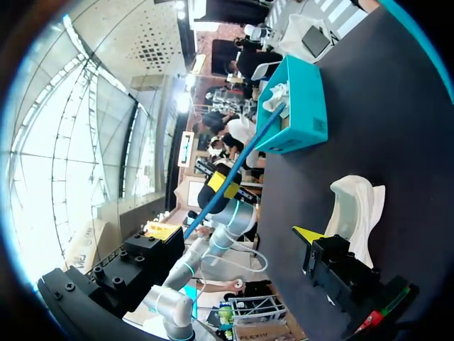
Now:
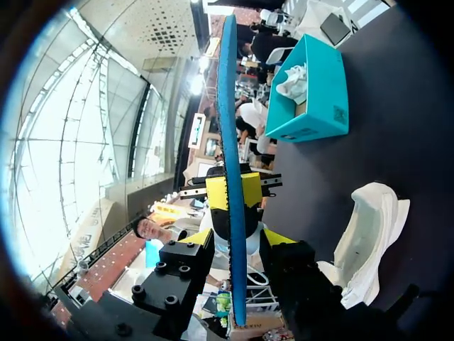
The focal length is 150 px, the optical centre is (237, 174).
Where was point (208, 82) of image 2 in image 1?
[195, 99]
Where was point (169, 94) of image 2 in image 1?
[157, 112]
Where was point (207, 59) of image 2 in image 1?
[193, 76]
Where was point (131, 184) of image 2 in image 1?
[123, 204]
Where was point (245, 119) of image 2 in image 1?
[234, 135]
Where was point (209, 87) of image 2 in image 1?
[196, 105]
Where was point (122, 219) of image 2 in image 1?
[115, 239]
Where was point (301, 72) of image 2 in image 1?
[284, 89]
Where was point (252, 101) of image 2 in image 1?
[239, 117]
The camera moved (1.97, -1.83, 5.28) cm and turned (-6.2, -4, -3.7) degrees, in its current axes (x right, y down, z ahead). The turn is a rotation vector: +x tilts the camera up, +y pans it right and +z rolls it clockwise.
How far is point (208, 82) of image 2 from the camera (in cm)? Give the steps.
Match in image 1: (195, 99)
Lens distortion: too large to triangulate
Estimated depth ≈ 561.0 cm
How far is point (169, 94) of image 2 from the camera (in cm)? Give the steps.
Match in image 1: (157, 112)
Lens distortion: too large to triangulate
Estimated depth ≈ 538.1 cm
